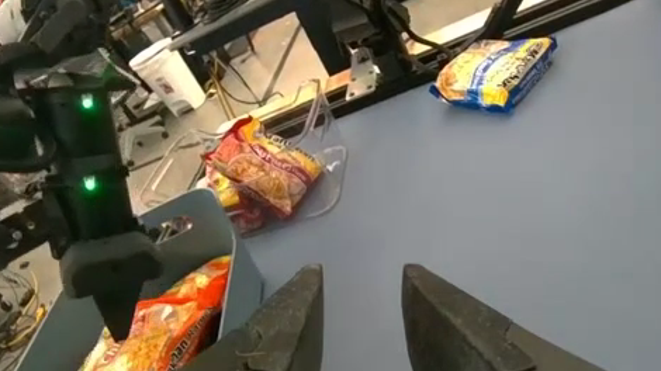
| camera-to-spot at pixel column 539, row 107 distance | 51.1 cm. |
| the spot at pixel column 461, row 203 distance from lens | 45.6 cm. |
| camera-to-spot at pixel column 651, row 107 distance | 43.1 cm. |
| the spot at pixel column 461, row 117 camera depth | 57.0 cm. |
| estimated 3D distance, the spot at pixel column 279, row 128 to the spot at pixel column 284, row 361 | 72.9 cm. |
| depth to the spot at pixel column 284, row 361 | 6.1 cm. |
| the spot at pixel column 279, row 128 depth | 77.5 cm. |
